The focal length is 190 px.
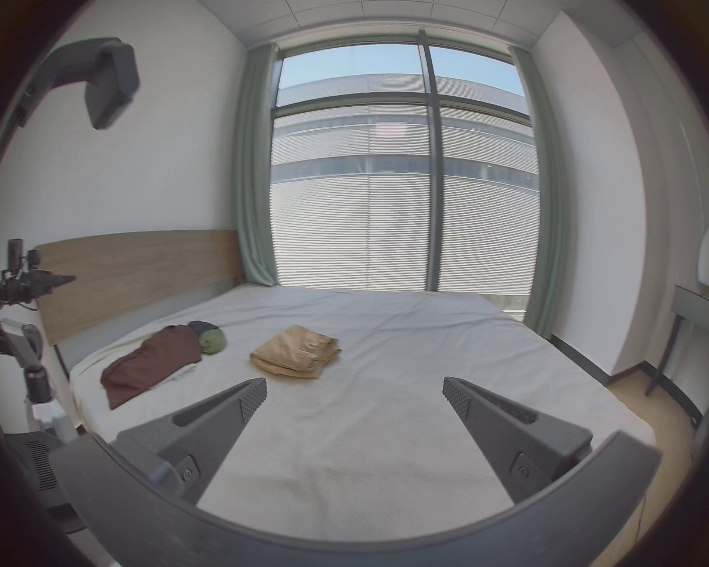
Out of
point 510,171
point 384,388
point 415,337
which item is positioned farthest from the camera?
point 510,171

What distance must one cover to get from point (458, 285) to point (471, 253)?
27.7cm

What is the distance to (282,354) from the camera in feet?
1.77

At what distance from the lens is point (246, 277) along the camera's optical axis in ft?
4.96

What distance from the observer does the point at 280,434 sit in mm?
320

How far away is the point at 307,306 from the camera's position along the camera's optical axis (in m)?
1.09

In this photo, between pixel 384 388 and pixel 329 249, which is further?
pixel 329 249

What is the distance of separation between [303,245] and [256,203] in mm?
525

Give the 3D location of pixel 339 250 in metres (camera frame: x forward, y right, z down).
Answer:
(1.559, -0.109, -0.279)

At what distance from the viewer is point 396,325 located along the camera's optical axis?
847mm

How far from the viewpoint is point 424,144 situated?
4.324 ft

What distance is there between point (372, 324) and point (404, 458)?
59.9 cm

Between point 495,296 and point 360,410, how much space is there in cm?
155.0

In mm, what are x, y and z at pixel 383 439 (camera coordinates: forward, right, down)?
(316, 60, 310)

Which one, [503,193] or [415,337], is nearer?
[415,337]

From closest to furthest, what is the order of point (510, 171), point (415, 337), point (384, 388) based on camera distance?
point (384, 388)
point (415, 337)
point (510, 171)

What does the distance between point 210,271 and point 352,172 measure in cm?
134.5

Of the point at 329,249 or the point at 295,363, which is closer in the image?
the point at 295,363

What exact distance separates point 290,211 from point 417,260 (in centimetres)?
114.6

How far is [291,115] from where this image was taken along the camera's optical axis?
137.0 centimetres

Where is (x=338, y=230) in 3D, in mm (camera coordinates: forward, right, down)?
(1531, -117, -444)

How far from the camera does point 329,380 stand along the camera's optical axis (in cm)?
49.9

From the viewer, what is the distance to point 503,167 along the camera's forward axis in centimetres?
117.4
